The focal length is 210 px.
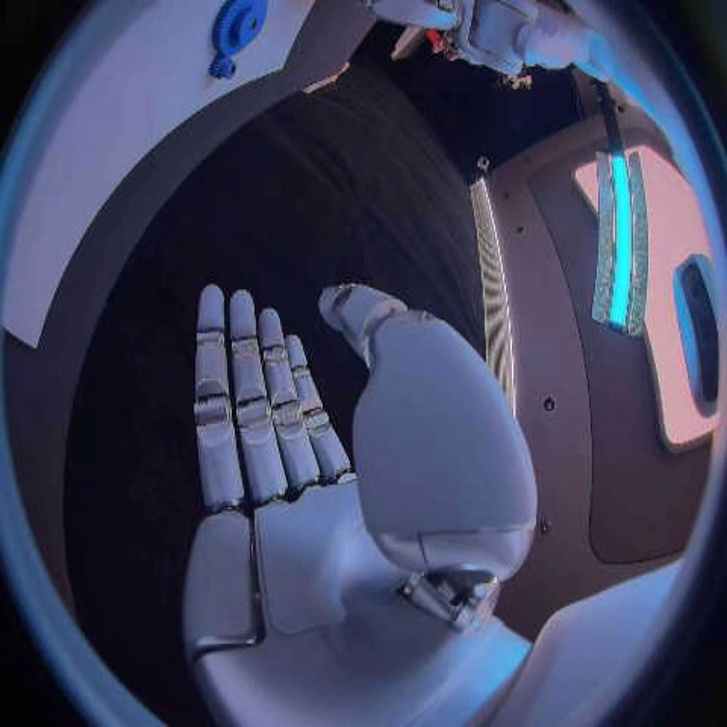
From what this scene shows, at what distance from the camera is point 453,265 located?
1211mm

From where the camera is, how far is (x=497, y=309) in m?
1.463

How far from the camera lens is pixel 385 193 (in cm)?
86.7

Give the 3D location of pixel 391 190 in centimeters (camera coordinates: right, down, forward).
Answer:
(17.0, -71.0, 90.5)

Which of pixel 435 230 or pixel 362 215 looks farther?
pixel 435 230

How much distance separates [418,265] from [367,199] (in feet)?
1.184

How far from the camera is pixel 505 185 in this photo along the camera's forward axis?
1579 mm

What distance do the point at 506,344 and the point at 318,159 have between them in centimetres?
161.4

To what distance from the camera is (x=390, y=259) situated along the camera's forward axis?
820mm

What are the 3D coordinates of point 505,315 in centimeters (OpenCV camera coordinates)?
(122.6, -31.4, 143.9)

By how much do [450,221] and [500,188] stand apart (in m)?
1.162

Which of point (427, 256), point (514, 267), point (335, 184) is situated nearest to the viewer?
point (335, 184)

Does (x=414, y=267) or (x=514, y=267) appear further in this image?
(x=514, y=267)

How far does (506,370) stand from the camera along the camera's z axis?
1336 mm

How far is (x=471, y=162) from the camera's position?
5.815ft

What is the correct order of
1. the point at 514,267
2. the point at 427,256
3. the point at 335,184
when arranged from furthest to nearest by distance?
the point at 514,267 > the point at 427,256 > the point at 335,184

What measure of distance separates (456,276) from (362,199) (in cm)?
78.0

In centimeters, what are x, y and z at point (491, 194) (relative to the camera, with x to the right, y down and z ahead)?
(148.9, -150.7, 171.1)

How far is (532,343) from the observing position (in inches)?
49.63

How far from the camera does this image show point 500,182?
1.628 meters

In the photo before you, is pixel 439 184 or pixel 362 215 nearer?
pixel 362 215

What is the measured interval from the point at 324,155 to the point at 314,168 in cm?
10.3

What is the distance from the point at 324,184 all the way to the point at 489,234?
1816 mm
